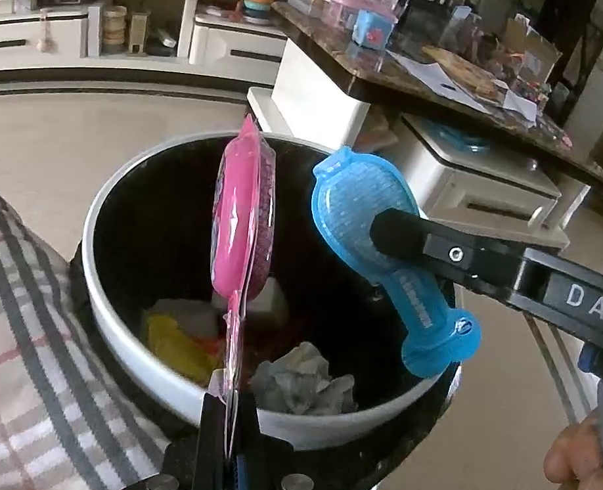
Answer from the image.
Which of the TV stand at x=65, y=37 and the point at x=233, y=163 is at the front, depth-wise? The point at x=233, y=163 is nearer.
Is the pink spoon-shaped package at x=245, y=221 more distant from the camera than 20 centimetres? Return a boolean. false
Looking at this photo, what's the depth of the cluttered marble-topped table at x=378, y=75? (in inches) Around 30.6 inches.
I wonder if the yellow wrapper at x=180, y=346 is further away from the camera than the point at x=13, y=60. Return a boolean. false
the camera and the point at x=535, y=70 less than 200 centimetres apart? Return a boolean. true
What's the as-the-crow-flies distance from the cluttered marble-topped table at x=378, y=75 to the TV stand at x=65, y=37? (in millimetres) approx 1183 millimetres
